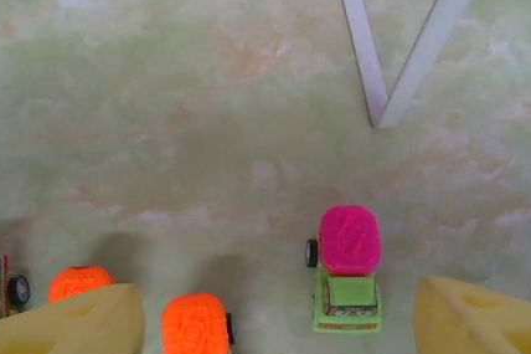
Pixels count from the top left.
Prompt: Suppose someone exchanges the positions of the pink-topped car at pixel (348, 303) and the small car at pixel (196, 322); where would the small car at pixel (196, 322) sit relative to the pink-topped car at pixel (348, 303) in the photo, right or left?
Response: Right

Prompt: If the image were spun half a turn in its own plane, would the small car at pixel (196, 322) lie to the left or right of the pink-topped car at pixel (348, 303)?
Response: Right

